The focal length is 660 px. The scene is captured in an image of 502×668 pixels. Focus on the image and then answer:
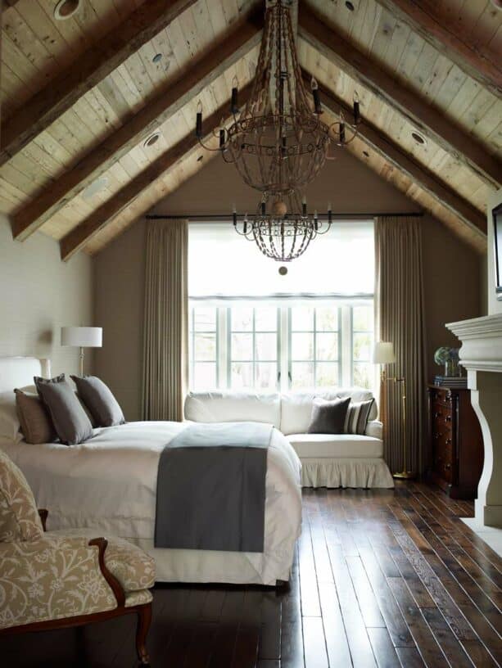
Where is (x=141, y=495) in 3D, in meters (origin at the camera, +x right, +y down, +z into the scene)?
(-0.64, 0.94, 3.80)

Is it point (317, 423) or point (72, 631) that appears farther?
point (317, 423)

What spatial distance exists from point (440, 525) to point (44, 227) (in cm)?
423

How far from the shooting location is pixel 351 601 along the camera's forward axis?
347 cm

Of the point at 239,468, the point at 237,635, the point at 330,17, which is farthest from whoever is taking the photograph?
the point at 330,17

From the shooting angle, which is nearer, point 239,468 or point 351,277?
point 239,468

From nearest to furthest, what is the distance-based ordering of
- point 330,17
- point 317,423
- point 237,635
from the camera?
point 237,635 → point 330,17 → point 317,423

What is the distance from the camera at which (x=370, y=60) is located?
5.11m

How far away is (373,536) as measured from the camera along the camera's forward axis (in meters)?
4.71

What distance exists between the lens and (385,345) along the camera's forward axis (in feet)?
22.6

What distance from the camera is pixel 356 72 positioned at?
5.13 metres

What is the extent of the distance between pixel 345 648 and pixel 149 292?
515 centimetres

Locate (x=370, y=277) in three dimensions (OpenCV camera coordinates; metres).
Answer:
(1.38, -0.65, 7.58)

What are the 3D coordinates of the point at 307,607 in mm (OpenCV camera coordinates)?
(294, 1427, 3416)

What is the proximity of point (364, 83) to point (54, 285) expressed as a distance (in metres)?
3.37

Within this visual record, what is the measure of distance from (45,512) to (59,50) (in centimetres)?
279

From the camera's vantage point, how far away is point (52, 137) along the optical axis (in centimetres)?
480

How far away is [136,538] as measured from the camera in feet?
12.5

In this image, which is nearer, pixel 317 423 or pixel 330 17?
pixel 330 17

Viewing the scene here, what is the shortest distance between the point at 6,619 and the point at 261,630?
121 centimetres

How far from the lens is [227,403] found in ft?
23.3

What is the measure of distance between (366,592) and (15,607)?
6.28 feet

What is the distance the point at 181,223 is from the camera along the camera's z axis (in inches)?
295
